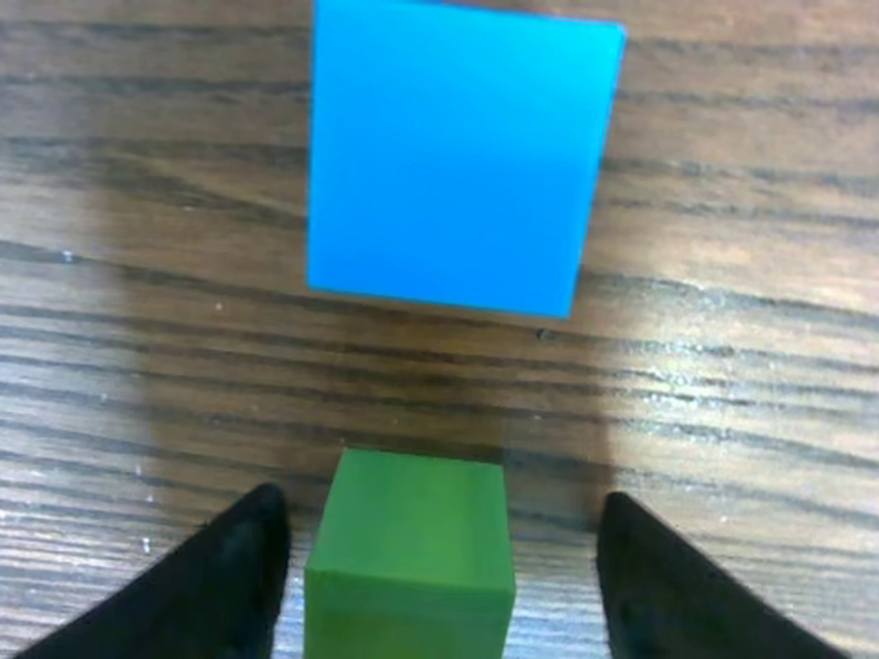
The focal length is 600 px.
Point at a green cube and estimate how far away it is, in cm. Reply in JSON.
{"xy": [411, 566], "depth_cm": 7.2}
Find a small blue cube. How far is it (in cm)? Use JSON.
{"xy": [464, 97], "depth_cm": 5.2}
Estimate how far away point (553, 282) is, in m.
0.057
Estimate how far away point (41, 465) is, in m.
0.098
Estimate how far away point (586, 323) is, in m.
0.087
